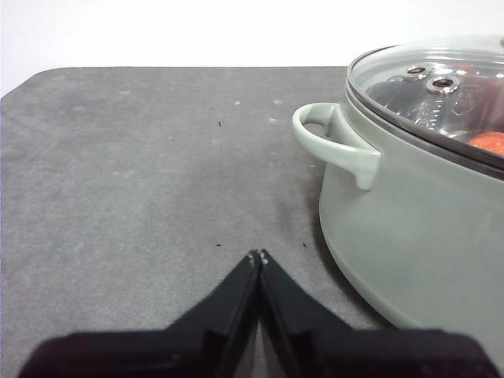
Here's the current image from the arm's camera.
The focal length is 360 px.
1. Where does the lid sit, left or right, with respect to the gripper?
Right.
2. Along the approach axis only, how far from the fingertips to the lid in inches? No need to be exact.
7 inches.
